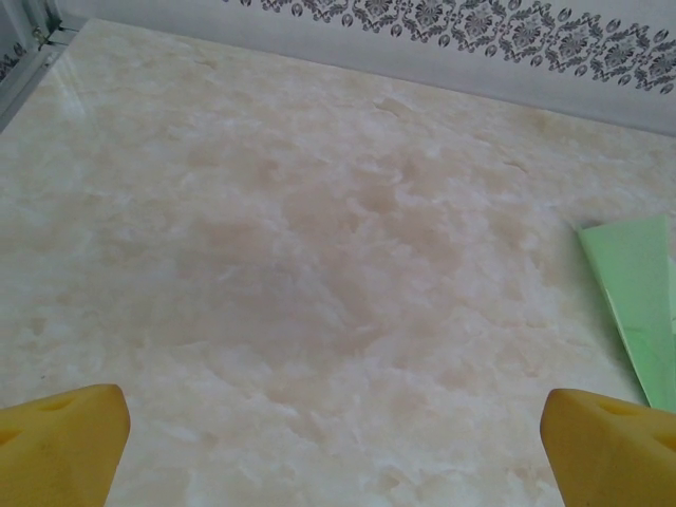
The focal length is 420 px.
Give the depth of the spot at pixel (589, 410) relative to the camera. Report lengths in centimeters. 7.9 cm
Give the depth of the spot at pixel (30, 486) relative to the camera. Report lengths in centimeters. 6.7 cm
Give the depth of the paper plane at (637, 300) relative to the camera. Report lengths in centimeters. 38.0 cm
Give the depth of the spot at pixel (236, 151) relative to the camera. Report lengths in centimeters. 40.7 cm
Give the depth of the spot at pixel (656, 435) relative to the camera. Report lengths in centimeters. 7.0 cm
